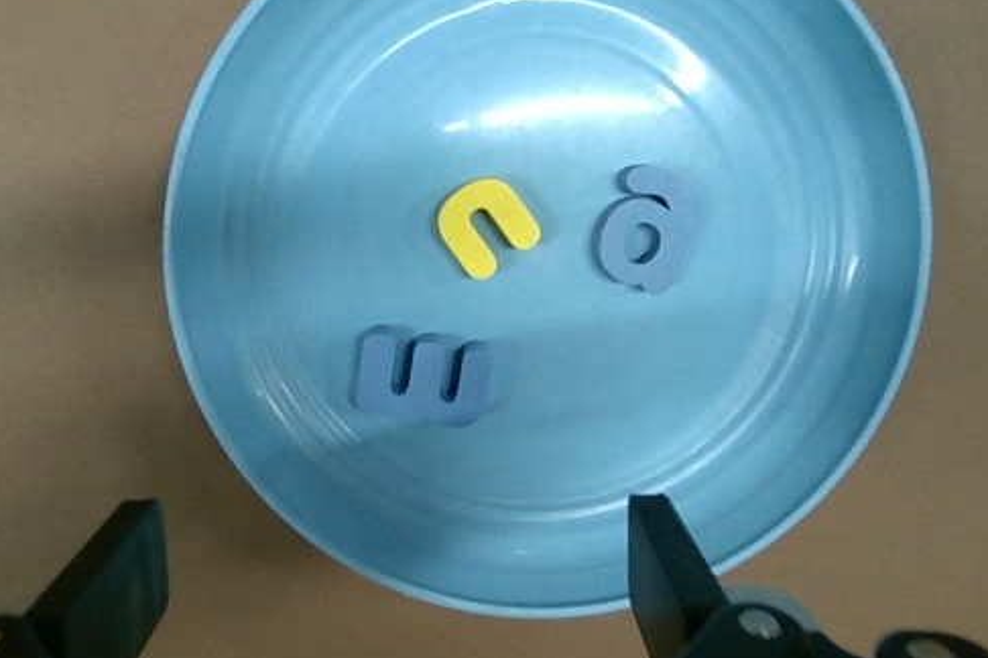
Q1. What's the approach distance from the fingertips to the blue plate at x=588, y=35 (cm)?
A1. 6.2 cm more.

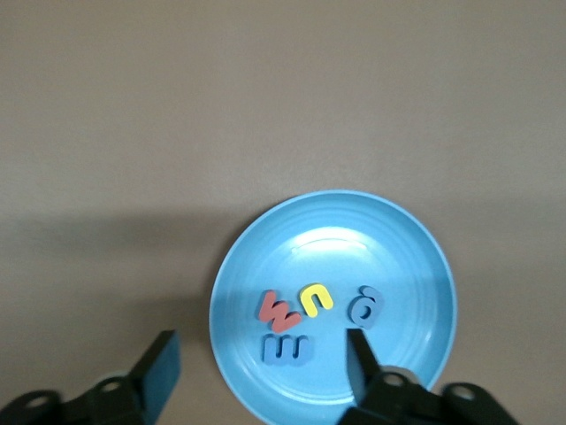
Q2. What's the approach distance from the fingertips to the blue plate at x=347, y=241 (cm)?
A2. 12.6 cm more.

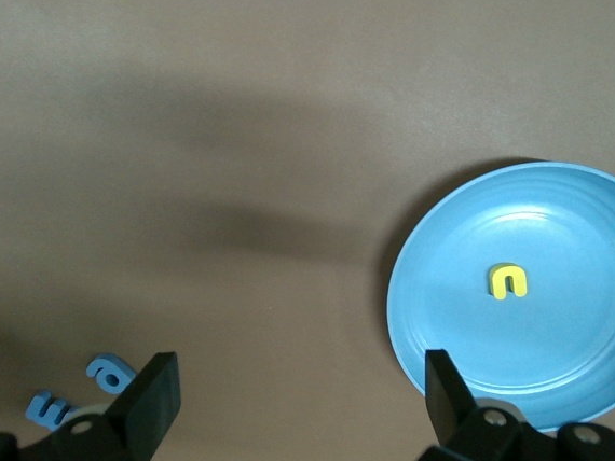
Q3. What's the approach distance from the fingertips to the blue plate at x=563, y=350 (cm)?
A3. 13.4 cm more.

